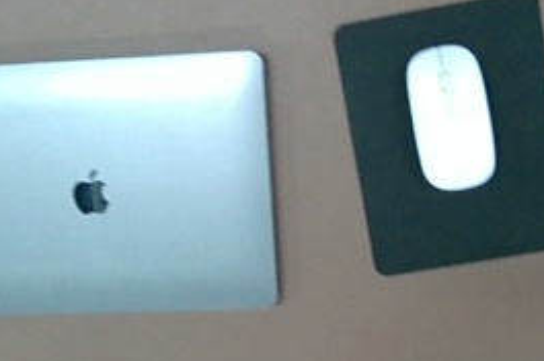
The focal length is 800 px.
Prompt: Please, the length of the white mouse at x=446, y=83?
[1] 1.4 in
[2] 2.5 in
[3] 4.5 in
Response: [3]

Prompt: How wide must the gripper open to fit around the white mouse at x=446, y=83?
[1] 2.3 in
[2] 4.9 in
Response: [1]

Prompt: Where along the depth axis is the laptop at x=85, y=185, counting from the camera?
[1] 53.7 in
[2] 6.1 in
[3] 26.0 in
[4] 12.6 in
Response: [3]

